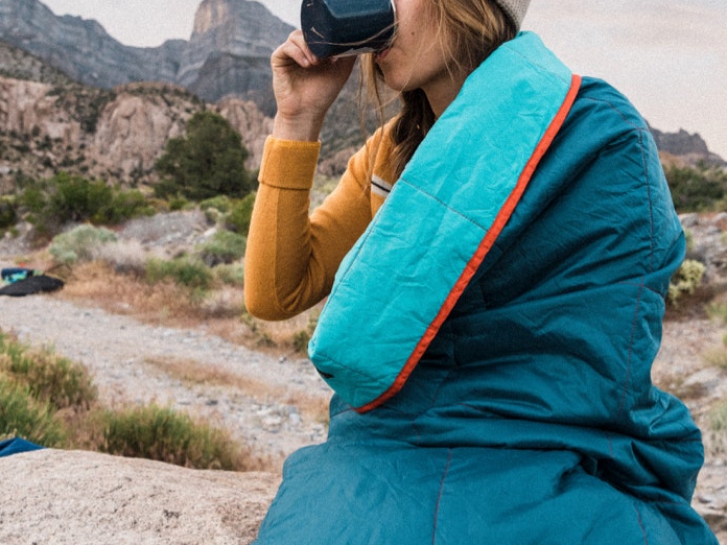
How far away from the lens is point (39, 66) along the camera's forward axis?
77.5m

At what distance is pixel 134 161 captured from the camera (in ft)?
246

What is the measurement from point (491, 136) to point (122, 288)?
429 inches

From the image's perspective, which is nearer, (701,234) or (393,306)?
(393,306)

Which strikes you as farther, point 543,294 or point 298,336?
point 298,336

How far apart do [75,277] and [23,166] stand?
5247 cm

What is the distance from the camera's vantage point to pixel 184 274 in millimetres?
11655

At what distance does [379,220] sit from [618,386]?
1.59ft

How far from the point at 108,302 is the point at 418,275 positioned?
33.8ft

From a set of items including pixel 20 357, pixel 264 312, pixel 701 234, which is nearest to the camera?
pixel 264 312

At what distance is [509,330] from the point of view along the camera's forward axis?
116 centimetres

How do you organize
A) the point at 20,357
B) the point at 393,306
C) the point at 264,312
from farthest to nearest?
1. the point at 20,357
2. the point at 264,312
3. the point at 393,306

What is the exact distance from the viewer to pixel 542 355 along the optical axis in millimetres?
1172

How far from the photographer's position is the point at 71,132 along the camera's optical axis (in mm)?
73045

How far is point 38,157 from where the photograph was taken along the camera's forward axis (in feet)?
205

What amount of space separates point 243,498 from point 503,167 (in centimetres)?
185

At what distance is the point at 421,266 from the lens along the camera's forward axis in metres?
1.05

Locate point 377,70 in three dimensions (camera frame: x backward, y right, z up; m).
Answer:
(-1.55, 0.03, 0.46)

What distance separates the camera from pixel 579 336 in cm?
112

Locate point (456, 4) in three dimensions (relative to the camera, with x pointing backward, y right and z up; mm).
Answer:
(-1407, 193, 551)

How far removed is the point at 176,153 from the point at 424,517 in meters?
30.4

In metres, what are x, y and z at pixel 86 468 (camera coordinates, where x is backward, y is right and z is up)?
(-2.57, -1.03, -0.73)

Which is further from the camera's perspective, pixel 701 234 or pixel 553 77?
pixel 701 234
